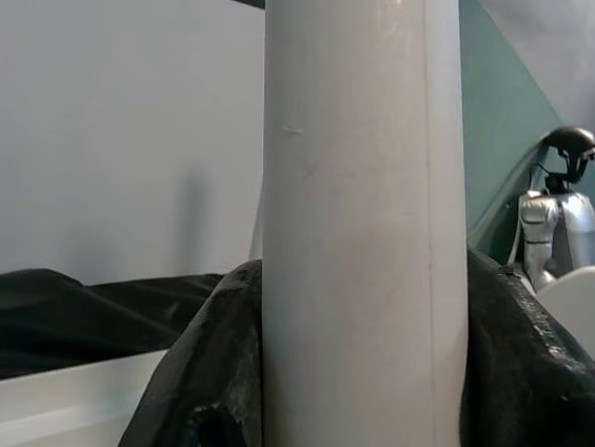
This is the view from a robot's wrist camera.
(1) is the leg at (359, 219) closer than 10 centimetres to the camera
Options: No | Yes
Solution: Yes
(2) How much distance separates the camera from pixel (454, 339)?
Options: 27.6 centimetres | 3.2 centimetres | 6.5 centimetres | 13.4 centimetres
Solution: 6.5 centimetres
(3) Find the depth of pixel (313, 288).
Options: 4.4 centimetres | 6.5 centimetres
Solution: 6.5 centimetres
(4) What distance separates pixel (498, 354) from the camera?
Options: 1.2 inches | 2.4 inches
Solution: 2.4 inches
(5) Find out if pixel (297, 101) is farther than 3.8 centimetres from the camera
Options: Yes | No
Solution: Yes
